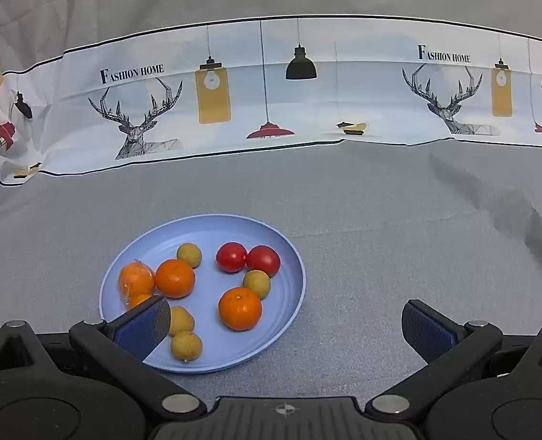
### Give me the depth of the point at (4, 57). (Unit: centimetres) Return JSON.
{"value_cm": 55.2}

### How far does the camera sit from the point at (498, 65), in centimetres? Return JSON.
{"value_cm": 61.6}

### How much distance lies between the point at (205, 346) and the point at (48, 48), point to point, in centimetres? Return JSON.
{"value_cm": 66.0}

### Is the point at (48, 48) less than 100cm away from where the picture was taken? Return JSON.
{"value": true}

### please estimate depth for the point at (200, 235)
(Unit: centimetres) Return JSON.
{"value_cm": 40.4}

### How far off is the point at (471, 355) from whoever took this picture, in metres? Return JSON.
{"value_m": 0.069}

